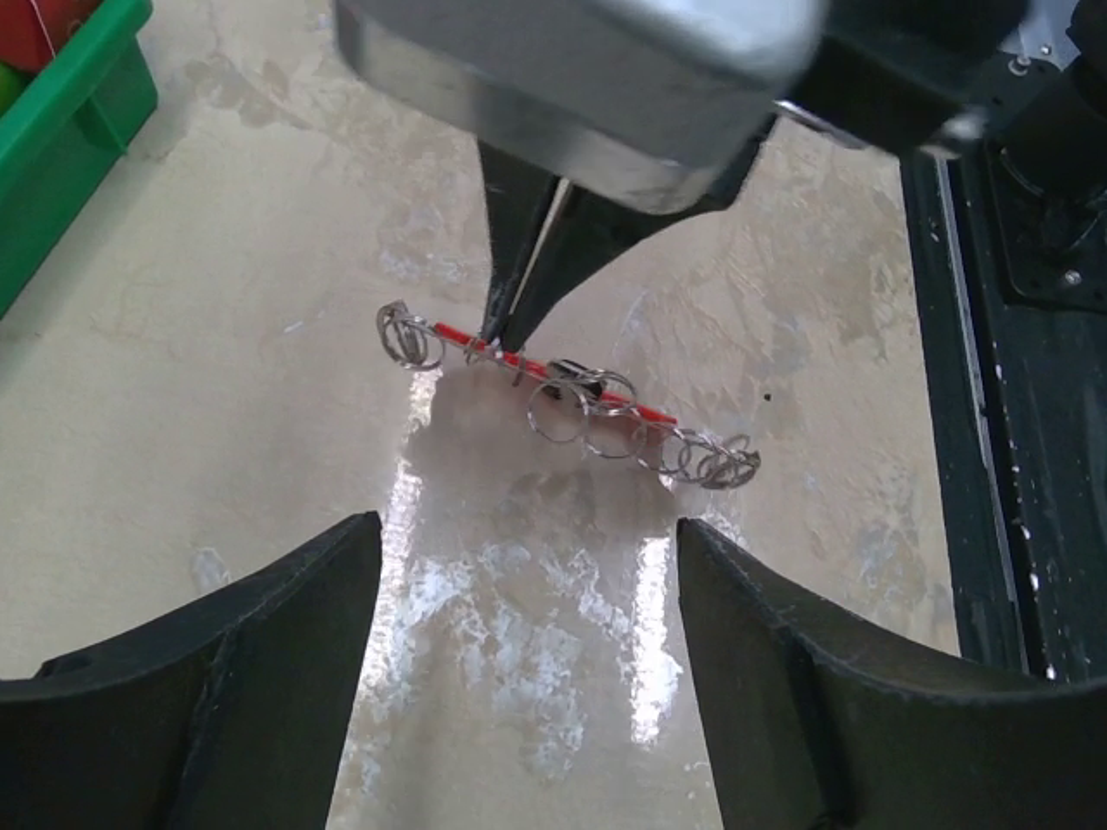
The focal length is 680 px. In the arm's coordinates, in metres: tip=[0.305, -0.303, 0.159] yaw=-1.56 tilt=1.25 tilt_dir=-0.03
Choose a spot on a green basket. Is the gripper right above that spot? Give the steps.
Green basket: at (82, 111)
Going straight down, the gripper lands at: (504, 614)
Offset right in the image: about -0.191 m
Offset up in the image: about 0.202 m
Image right, in the arm's axes = (cos(yaw), sin(yaw)) = (cos(-1.56), sin(-1.56)) = (0.011, -1.000)
Image up, in the arm's axes = (-sin(yaw), cos(yaw)) = (1.000, 0.011)
Move = offset right * image right + offset up * image up = -0.191 * (0.011, -1.000) + 0.202 * (1.000, 0.011) = (0.200, 0.193) m
New position = tip + move = (0.305, -0.303) + (0.200, 0.193) = (0.505, -0.110) m
Length of the move = sqrt(0.200^2 + 0.193^2) = 0.278 m
Lined up (within 0.02 m)? 0.278 >= 0.02, so no
